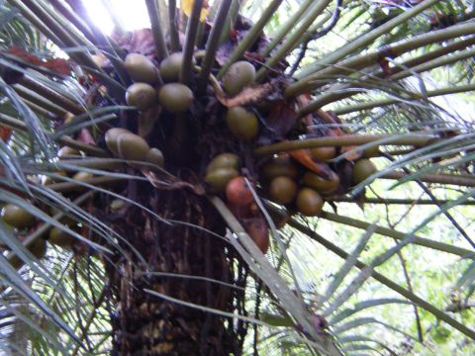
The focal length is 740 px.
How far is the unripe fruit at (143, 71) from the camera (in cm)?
137.1
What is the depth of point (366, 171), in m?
1.42
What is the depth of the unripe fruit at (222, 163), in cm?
134.9
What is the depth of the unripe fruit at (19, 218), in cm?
138.5
